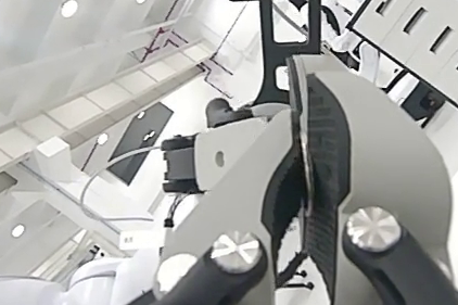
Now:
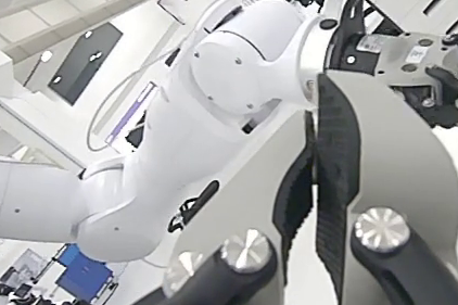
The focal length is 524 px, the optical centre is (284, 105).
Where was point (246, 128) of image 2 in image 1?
hidden
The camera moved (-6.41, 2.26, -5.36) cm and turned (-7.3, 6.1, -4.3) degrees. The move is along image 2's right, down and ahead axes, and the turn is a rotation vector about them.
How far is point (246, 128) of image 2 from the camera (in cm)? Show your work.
In image 1: hidden, so can't triangulate
Depth by eye ≈ 48.6 cm
